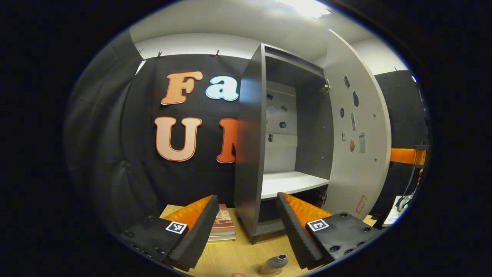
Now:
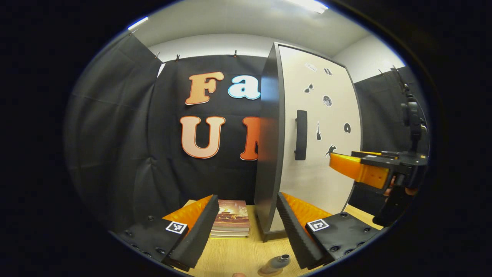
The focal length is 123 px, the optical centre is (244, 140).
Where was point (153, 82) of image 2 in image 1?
[130, 80]
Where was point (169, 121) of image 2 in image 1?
[143, 122]
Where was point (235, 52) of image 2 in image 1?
[217, 52]
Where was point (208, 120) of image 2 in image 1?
[184, 121]
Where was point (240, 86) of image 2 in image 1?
[218, 87]
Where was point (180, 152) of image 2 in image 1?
[155, 154]
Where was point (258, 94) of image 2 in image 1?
[236, 95]
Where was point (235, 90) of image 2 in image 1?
[213, 90]
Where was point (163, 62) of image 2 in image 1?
[144, 59]
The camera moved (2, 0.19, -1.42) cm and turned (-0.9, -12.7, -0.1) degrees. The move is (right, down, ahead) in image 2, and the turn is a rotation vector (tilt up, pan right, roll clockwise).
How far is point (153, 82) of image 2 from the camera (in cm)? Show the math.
Match in image 1: (130, 80)
Lens distortion: too large to triangulate
Estimated depth ≈ 69.9 cm
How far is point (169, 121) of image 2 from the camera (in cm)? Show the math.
Match in image 1: (143, 122)
Lens distortion: too large to triangulate
Estimated depth ≈ 75.5 cm
